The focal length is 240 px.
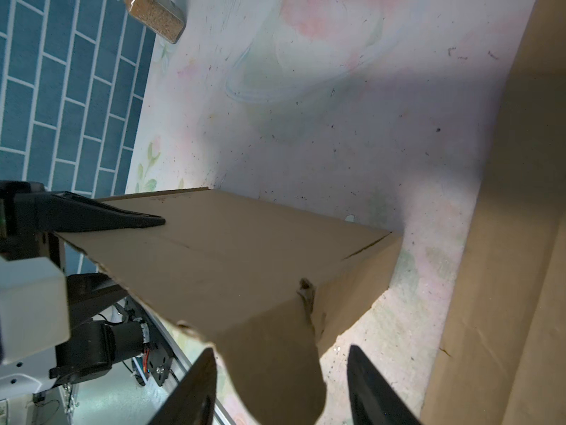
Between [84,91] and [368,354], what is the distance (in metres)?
0.721

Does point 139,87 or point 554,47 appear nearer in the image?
point 554,47

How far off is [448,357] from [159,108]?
0.612m

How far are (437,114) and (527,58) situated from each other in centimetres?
6.0

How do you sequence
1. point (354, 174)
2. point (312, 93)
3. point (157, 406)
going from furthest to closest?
point (157, 406), point (312, 93), point (354, 174)

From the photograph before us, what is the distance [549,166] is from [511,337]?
0.117 m

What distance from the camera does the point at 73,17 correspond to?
495mm

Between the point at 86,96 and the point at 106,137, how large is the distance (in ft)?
0.290

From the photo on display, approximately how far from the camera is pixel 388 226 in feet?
0.757

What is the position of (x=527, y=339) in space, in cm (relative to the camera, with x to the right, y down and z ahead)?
(17.3, 8.4, 16.9)

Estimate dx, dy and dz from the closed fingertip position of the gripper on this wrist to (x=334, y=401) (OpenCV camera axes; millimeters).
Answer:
(57, 131, 152)

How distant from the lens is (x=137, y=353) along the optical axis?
17.42 inches

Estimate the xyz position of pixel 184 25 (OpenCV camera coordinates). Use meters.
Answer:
(-0.195, -0.343, 0.482)

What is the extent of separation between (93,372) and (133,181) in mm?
376

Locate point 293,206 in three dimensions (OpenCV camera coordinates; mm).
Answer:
(13, -6, 296)

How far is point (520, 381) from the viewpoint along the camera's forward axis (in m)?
0.169

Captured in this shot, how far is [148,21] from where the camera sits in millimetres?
450

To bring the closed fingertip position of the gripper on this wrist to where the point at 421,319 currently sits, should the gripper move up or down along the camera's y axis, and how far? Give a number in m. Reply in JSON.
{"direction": "down", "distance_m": 0.033}

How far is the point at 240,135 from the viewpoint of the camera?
1.192 feet

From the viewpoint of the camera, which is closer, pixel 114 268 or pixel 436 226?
pixel 114 268

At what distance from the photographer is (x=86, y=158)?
573mm

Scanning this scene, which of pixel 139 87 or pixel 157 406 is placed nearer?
pixel 157 406

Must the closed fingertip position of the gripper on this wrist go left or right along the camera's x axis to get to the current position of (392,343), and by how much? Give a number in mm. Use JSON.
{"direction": "right", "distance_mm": 104}

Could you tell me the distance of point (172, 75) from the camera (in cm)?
49.9

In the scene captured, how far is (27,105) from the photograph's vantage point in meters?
0.476

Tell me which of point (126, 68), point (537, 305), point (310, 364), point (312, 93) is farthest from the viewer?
point (126, 68)

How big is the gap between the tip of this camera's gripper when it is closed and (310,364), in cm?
1.4
